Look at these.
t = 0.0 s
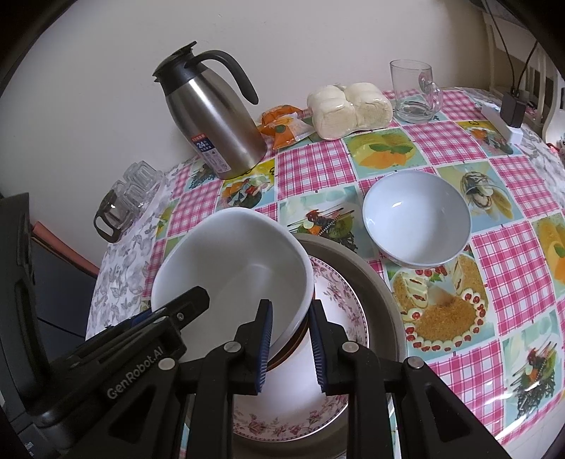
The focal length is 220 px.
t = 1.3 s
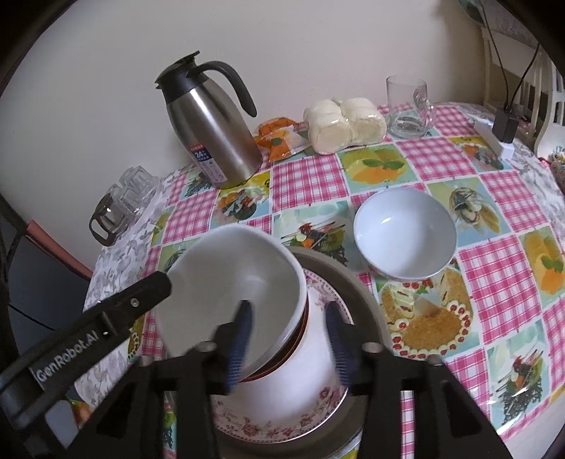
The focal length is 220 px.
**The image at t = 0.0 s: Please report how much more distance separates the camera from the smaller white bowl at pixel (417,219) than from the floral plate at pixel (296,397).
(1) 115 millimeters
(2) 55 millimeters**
2

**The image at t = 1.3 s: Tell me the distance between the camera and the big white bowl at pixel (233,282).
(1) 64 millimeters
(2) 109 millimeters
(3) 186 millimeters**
3

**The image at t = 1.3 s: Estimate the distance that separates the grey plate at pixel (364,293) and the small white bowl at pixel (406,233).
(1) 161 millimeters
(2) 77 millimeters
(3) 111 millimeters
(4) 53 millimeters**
3

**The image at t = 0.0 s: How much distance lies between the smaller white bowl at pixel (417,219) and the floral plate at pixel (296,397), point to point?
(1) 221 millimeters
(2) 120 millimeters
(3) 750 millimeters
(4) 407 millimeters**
1

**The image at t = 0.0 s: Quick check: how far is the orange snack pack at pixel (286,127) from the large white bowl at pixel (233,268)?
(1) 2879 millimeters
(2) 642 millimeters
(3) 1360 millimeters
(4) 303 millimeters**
4

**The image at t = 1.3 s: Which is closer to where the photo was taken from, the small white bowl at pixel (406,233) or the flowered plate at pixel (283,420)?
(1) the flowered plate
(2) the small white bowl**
1

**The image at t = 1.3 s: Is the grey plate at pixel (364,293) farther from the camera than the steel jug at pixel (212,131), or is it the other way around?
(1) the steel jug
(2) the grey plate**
1

